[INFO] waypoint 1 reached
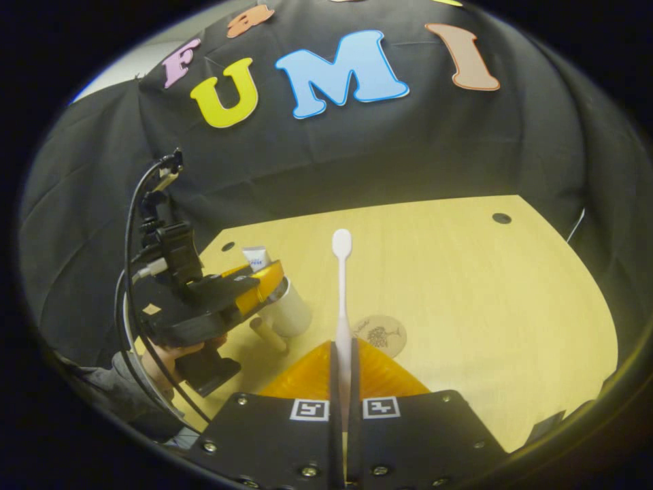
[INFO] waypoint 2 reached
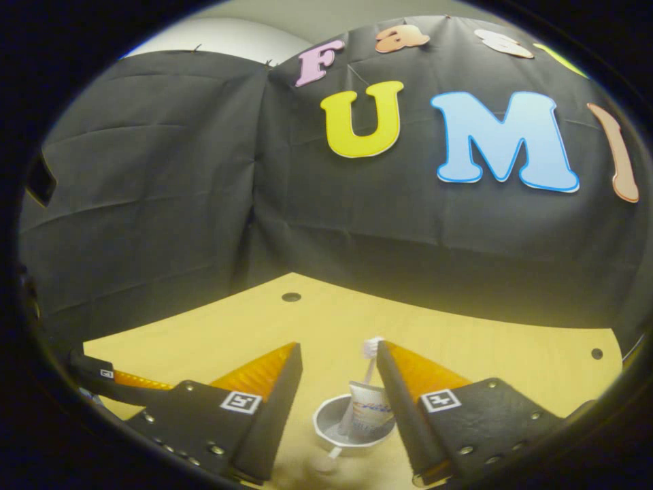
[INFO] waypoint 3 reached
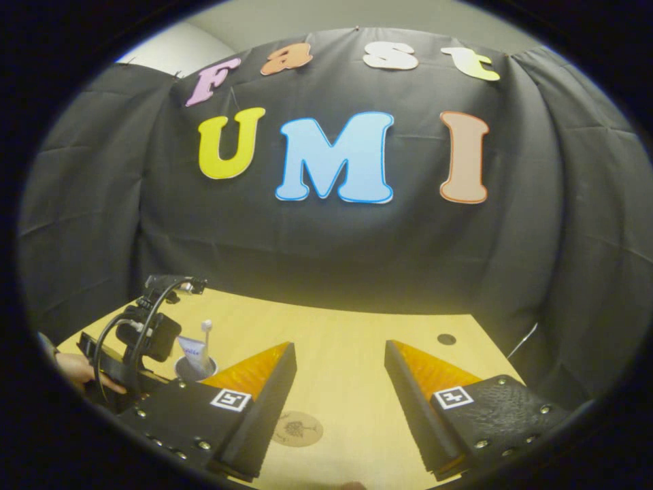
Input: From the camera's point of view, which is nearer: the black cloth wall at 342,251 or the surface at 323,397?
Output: surface at 323,397
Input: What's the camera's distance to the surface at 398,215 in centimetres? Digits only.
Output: 58.8
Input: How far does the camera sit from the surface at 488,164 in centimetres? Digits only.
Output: 47.7
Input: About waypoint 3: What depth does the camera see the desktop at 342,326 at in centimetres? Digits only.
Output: 58.9
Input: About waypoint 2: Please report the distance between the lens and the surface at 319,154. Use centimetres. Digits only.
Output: 75.3
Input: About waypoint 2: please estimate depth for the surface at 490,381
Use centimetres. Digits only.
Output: 5.5
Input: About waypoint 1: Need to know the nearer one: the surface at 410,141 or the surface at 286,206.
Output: surface at 410,141
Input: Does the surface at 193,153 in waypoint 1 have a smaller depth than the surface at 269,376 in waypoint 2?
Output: nope
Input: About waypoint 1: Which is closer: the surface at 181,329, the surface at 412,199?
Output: surface at 181,329
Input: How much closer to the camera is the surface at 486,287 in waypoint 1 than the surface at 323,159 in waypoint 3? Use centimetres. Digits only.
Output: 35.2
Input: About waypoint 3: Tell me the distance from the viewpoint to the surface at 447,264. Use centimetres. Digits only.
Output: 58.1
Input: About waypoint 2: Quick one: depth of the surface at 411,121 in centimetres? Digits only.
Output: 50.8
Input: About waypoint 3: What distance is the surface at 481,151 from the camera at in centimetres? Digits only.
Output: 47.0
